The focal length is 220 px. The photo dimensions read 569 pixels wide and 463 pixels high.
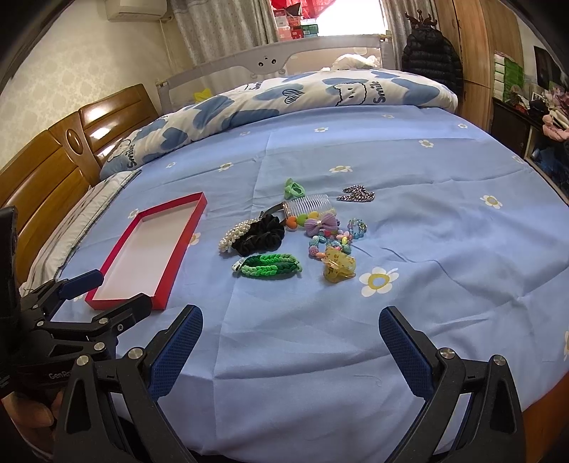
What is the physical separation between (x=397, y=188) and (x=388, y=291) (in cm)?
23.8

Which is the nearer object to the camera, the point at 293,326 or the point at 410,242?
the point at 293,326

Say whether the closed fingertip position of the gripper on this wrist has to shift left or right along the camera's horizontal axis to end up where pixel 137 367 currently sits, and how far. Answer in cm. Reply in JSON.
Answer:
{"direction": "left", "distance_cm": 5.6}

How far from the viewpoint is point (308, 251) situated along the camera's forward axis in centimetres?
30.2

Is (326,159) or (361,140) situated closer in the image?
(326,159)

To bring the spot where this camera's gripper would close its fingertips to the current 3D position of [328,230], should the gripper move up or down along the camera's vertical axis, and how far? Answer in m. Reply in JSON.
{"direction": "up", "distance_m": 0.057}

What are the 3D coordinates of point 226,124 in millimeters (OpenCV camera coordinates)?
(-290, -558, 875)

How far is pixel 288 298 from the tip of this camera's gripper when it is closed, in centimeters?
12.1

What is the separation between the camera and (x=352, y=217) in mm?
334

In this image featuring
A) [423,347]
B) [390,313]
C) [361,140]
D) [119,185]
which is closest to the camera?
[423,347]

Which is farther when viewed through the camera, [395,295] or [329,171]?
[329,171]

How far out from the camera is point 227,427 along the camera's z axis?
0.486 feet

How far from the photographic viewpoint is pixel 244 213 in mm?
403

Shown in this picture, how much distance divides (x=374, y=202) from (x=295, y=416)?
0.331 metres

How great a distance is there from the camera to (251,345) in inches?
8.10

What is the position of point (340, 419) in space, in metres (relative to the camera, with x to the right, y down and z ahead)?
(0.044, 0.149, 0.141)

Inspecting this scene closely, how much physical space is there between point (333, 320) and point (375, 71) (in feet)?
4.179

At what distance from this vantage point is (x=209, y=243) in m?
0.358

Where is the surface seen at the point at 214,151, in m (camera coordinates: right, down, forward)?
(-0.273, -0.345, 0.724)

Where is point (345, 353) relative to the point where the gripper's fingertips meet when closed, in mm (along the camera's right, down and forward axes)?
(51, 63, 51)

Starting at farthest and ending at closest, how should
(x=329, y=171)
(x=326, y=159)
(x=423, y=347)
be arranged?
(x=326, y=159) > (x=329, y=171) > (x=423, y=347)

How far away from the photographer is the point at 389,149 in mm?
488

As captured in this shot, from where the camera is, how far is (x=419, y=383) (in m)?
0.062

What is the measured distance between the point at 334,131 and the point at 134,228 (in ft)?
2.154

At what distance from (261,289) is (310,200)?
176 millimetres

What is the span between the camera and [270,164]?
1.735 feet

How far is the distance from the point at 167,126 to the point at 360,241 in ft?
3.574
